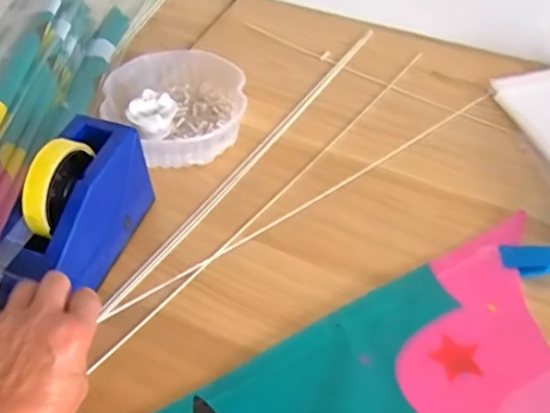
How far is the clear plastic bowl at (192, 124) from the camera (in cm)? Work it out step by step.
Edges: (99, 105), (247, 105)
Real size ≈ 16.4 cm
Apparent size = 247 − 99 = 148 px
Focal length ≈ 600 px
Distance = focal length × real size / apparent size = 600 × 16.4 / 148 = 66.5 cm
